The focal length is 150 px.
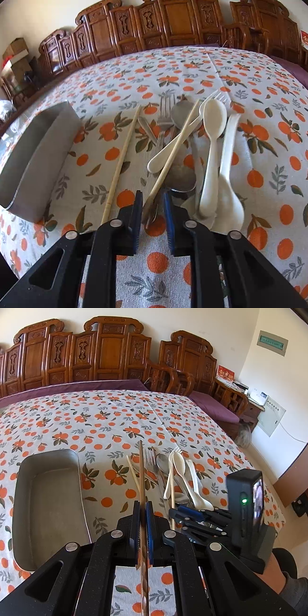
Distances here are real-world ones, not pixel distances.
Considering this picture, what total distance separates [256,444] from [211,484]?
1719 mm

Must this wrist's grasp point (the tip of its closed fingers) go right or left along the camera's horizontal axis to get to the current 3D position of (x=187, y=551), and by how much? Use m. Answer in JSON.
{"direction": "right", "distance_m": 0.028}

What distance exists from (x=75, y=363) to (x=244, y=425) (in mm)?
1924

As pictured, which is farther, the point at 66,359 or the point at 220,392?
the point at 220,392

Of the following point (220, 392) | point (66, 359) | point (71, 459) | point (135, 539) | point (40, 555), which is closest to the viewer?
point (135, 539)

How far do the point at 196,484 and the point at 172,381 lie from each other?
709mm

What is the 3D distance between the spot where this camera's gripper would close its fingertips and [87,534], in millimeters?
138

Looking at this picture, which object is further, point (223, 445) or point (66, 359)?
point (66, 359)

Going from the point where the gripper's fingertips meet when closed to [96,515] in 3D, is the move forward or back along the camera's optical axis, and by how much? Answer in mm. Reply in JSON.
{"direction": "forward", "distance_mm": 94}

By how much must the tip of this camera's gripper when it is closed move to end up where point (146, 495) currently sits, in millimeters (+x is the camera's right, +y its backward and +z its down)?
(-4, -150, 24)

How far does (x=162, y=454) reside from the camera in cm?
37.3

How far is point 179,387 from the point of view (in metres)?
0.944

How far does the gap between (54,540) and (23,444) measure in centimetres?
28.8

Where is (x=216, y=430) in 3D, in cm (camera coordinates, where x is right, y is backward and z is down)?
(26.5, -56.8, -13.4)

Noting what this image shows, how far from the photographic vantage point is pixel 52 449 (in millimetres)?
297

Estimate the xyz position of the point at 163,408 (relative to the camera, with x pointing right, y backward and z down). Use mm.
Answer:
(41, -584, -226)

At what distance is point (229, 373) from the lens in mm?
1390

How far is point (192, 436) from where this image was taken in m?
0.477

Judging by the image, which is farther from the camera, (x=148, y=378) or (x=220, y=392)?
(x=220, y=392)

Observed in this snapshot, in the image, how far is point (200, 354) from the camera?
119.3 cm

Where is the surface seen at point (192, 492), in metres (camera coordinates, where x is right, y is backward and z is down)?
(0.080, -0.289, 0.061)

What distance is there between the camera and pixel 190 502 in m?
0.283

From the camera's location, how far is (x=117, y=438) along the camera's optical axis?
14.86 inches

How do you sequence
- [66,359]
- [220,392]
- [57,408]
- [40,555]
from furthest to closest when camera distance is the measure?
[220,392], [66,359], [57,408], [40,555]

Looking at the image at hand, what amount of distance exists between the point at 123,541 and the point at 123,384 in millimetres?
1181

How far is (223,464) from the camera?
412 millimetres

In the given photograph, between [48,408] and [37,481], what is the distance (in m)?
0.359
